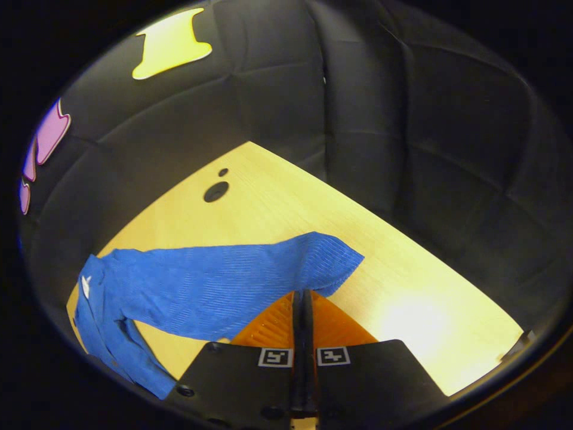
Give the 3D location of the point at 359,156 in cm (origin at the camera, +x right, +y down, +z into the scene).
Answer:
(22.4, -20.7, 53.9)

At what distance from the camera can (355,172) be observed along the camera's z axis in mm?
593

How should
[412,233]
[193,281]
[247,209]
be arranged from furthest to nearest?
[412,233] > [247,209] > [193,281]

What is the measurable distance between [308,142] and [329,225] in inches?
17.39

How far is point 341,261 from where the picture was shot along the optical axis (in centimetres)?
17.5

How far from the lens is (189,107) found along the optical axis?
0.998 ft

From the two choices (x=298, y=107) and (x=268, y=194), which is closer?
(x=268, y=194)

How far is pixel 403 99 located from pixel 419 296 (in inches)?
19.10

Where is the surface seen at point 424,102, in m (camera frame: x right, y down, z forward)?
(0.314, -0.307, 0.284)

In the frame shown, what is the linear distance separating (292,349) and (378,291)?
122 millimetres

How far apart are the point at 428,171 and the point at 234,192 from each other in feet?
1.585

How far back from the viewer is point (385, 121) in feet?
1.326

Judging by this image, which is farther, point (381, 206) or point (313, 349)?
point (381, 206)

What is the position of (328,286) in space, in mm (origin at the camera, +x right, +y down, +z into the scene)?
(38, 75, 162)

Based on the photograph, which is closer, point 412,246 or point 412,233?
point 412,246

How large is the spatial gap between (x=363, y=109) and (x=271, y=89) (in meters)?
0.246

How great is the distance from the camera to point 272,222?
24.9 cm

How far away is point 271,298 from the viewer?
0.583 feet

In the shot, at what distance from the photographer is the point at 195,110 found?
318 mm

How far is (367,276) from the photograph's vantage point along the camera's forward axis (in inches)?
6.49

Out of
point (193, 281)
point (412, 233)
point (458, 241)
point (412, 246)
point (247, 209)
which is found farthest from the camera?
point (412, 233)

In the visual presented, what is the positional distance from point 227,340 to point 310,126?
1.968 feet

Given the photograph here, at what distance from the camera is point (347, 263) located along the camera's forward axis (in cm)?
17.3
